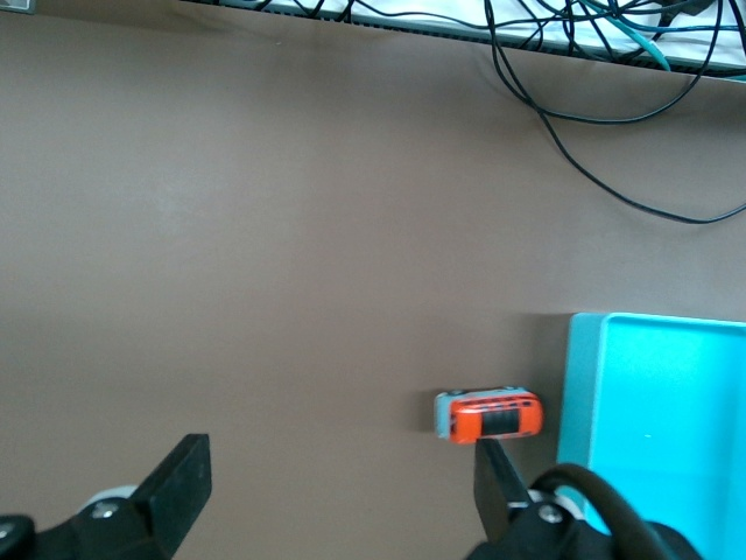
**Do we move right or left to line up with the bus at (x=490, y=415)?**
right

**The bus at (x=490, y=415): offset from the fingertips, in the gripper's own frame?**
140 millimeters to the right, 127 millimeters down and 321 millimeters forward

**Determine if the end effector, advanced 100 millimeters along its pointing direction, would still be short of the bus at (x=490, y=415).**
yes

